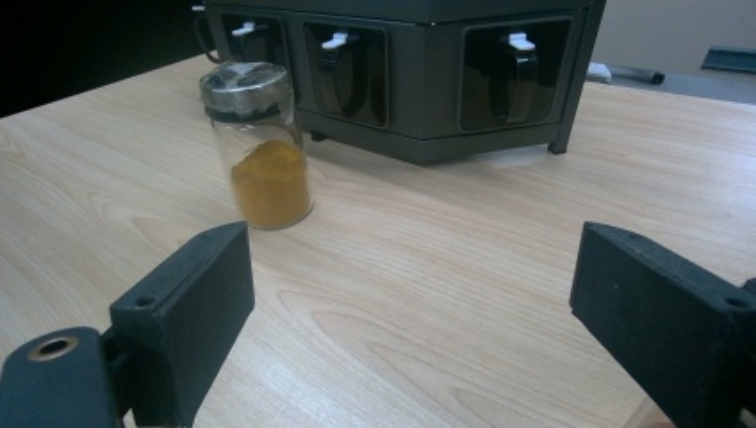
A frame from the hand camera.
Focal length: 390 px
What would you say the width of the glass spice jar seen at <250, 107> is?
5.6 cm
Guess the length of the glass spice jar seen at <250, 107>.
11.6 cm
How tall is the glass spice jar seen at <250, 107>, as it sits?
10.8 cm
